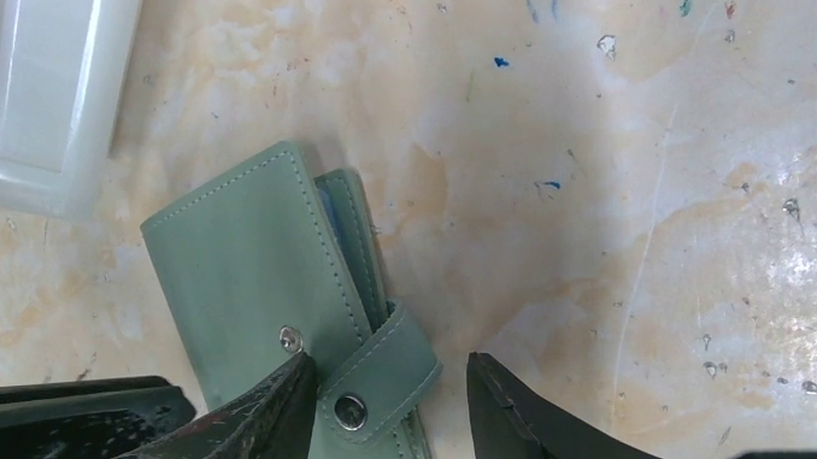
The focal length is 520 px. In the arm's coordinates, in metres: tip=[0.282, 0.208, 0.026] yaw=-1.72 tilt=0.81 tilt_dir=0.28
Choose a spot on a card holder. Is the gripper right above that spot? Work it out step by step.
Card holder: at (259, 243)
Going straight down, the gripper lands at: (393, 361)
Gap right in the picture ≈ -0.039 m
Gap up in the picture ≈ 0.034 m
Picture right, in the arm's axes = (cos(yaw), sin(yaw)) = (cos(-1.72), sin(-1.72)) = (-0.149, -0.989)
Picture up, in the arm's axes = (-sin(yaw), cos(yaw)) = (0.989, -0.149)
Move = gap right · picture right + gap up · picture up = -0.039 · (-0.149, -0.989) + 0.034 · (0.989, -0.149) = (0.039, 0.034) m
Target = tip + move = (0.282, 0.208) + (0.039, 0.034) = (0.321, 0.242) m
Distance to move = √(0.039² + 0.034²) = 0.052 m
Lined up (within 0.02 m)? 0.052 ≥ 0.02, so no
